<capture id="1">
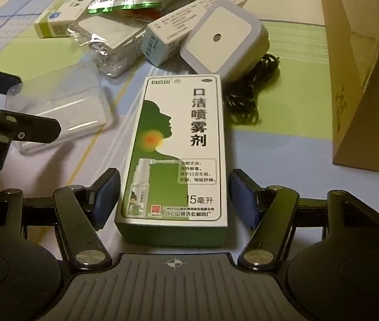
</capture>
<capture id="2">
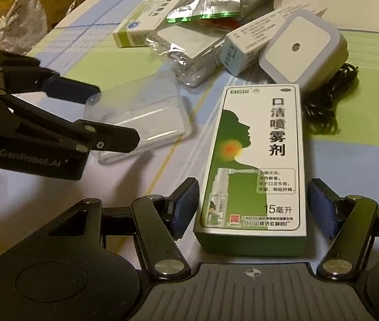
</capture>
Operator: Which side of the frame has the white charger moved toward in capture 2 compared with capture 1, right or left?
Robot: right
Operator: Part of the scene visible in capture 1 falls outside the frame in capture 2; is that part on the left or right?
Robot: right
